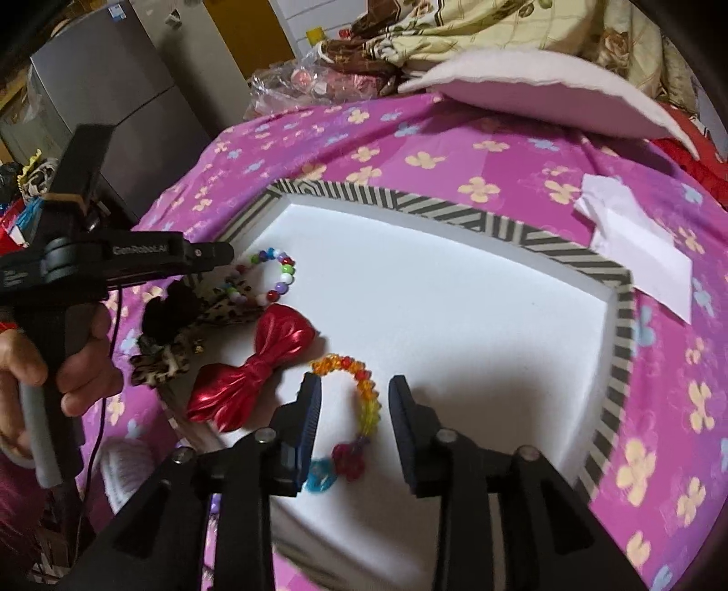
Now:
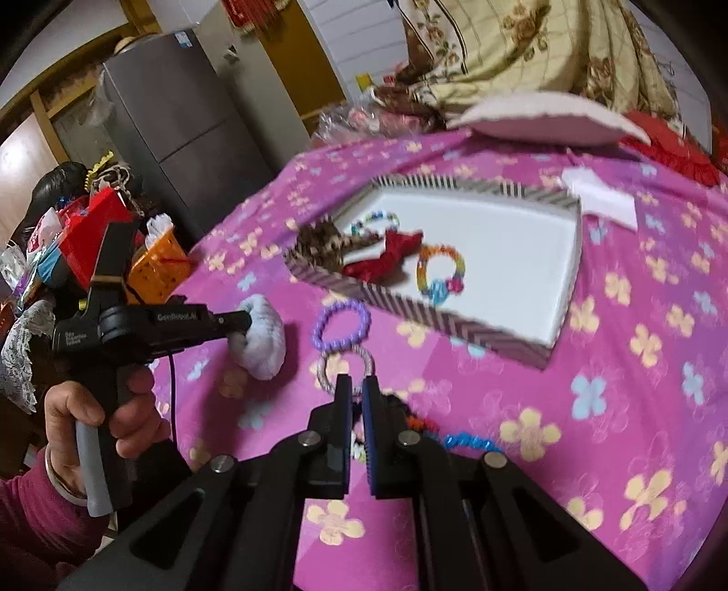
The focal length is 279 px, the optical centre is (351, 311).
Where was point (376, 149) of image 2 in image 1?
[311, 121]
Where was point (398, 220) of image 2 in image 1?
[293, 269]
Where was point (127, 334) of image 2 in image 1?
moved
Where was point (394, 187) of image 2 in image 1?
[302, 195]
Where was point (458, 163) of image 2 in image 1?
[415, 146]
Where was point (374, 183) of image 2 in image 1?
[272, 190]
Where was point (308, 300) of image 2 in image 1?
hidden
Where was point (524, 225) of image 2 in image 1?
[516, 308]
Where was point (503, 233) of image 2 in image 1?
[471, 329]
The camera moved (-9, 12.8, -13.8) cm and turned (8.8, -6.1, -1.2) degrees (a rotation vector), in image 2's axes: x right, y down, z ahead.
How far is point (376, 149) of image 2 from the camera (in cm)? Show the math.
Match in image 1: (311, 121)
Lens distortion: too large to triangulate
Depth by eye ≈ 68.8 cm
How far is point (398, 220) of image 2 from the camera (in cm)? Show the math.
Match in image 1: (293, 269)
Lens distortion: small
Without the rotation = (293, 269) rotated by (-8.8, 6.1, 1.2) degrees = (324, 312)
Disparity in y = 312 - 220 = 92 px
Pixels from centre = 312 - 311 = 1 px
Depth = (focal length · move down - pixels from centre · move ahead) / disparity = (279 · 12.8 - 1 · (-13.8)) / 92 = (3571.2 - (-13.8)) / 92 = 3585 / 92 = 39.0 cm
